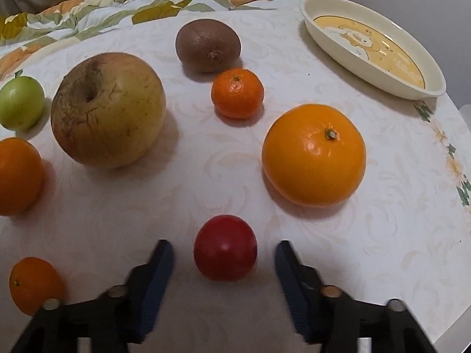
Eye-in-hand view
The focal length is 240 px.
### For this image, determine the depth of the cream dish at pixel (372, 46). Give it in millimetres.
214 mm

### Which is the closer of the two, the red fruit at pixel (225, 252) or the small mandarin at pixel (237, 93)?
The red fruit

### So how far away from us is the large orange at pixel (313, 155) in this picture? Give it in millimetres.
100 mm

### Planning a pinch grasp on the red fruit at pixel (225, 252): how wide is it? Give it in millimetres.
30 mm

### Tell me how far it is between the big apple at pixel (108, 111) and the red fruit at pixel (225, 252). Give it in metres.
0.086 m

